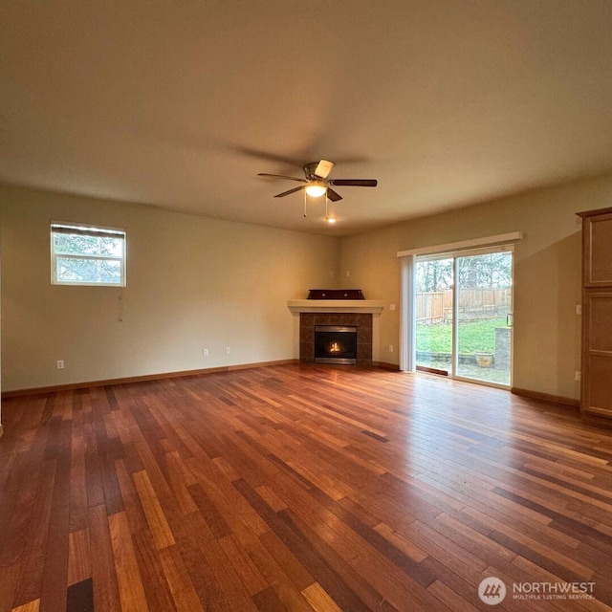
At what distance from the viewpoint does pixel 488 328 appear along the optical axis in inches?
185

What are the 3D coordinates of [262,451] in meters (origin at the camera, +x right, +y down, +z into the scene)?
(-0.36, 1.22, 2.62)

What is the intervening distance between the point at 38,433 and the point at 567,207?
6279 mm

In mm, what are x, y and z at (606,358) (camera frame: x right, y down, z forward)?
(3160, 548, 3293)

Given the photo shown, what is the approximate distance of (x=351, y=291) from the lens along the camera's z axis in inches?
257

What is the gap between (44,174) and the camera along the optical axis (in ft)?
11.9

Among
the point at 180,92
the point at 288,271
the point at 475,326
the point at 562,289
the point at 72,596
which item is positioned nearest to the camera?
the point at 72,596

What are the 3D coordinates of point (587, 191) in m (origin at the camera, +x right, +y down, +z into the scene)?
(3.31, -1.34, 3.68)

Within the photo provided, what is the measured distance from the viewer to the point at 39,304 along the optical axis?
4230 mm

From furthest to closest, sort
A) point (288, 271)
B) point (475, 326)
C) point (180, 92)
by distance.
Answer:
point (288, 271) → point (475, 326) → point (180, 92)

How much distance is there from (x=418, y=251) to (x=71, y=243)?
5427 mm

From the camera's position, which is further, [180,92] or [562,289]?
[562,289]

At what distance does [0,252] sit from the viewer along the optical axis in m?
3.99

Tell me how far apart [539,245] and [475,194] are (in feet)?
3.45

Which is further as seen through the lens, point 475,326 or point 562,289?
point 475,326

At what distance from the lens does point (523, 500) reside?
1967 mm

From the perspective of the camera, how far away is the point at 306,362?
6586mm

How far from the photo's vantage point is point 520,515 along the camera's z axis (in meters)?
1.83

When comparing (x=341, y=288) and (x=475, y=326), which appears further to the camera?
(x=341, y=288)

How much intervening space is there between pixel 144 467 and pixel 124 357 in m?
2.96

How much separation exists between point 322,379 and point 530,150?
3.94m

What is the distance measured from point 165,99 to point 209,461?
2.74 metres

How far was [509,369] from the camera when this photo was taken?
4.50 meters
